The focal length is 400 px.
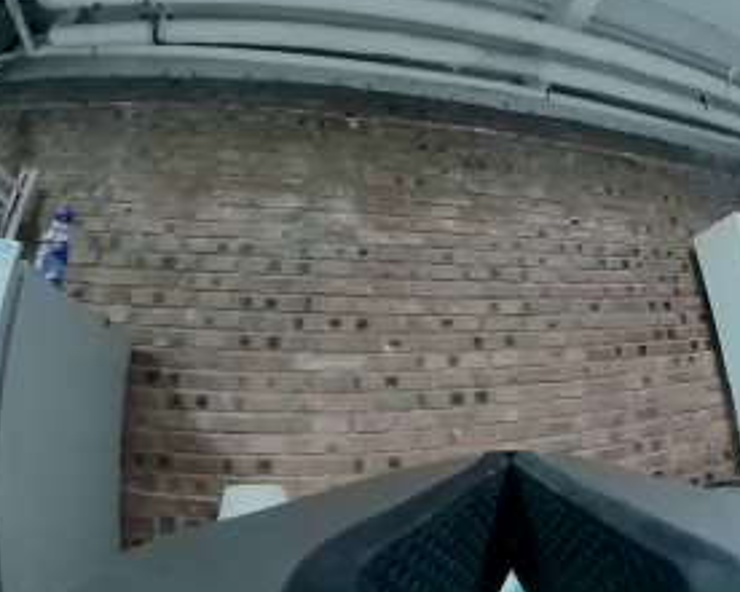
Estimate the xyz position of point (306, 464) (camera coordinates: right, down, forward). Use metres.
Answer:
(-0.190, 0.474, 1.159)

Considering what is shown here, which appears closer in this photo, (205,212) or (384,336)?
(384,336)

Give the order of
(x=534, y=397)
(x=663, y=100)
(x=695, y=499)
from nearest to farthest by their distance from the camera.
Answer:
(x=695, y=499) → (x=534, y=397) → (x=663, y=100)

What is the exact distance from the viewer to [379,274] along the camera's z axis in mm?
1330

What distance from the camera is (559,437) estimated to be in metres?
1.177

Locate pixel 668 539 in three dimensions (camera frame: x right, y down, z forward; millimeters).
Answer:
(49, 46, 54)

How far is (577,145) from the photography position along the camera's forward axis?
153.6 cm

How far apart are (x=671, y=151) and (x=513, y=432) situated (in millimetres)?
1628

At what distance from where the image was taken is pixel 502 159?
4.882 ft

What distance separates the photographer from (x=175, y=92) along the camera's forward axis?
1526 millimetres

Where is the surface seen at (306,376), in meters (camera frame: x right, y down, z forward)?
(-0.187, 0.235, 1.232)

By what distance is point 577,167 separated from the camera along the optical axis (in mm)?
1500

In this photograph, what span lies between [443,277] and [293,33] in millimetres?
999

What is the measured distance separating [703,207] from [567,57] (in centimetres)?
102.0

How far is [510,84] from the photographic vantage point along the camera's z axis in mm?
1414

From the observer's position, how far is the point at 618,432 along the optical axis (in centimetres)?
117.7

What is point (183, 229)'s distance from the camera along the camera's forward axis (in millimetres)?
1356

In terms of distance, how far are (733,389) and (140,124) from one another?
8.197ft

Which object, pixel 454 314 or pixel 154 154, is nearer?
pixel 454 314

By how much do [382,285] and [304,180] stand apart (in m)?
0.468

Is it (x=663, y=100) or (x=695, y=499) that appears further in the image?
(x=663, y=100)

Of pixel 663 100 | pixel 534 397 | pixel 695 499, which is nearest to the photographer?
pixel 695 499

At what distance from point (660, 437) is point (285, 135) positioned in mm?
1768
